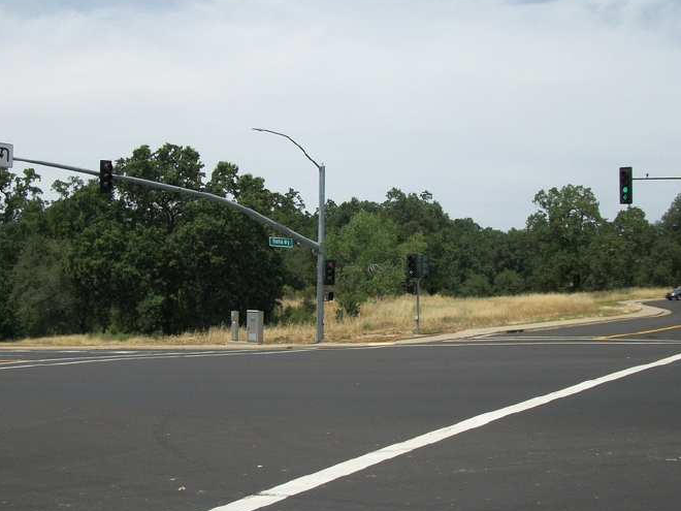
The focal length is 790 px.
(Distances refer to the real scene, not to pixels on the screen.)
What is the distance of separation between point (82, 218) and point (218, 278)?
12.6 m

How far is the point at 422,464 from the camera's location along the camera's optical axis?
867 centimetres

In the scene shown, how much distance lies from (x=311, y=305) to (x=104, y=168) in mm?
45996

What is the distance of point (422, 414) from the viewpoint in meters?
12.0

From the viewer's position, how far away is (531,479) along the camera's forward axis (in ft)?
26.0

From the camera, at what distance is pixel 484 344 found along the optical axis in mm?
28799

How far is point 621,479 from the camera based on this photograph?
784cm

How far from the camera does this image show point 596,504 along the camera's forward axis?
698 centimetres

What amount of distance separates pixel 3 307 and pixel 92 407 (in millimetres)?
68337

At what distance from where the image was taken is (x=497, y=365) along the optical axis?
63.4ft

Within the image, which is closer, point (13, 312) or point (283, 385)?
point (283, 385)

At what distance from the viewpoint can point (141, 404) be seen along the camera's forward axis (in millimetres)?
13776

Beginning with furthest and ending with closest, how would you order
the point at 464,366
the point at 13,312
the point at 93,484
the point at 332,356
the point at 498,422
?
the point at 13,312 → the point at 332,356 → the point at 464,366 → the point at 498,422 → the point at 93,484

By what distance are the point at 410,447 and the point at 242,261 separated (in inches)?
1966

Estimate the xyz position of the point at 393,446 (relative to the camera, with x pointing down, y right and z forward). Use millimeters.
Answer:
(2338, 648, 9651)

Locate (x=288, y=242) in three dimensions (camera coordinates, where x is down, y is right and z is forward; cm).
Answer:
(-58, -228, 3417)

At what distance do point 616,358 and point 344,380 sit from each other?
7.99 metres

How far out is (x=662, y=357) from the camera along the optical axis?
20.6 m

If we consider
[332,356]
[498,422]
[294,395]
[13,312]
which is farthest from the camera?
[13,312]

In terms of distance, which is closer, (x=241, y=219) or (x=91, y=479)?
(x=91, y=479)

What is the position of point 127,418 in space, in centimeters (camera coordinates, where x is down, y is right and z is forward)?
(256, -335, 1226)

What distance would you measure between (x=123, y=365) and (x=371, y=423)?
12.9 metres

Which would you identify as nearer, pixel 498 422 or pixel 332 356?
pixel 498 422
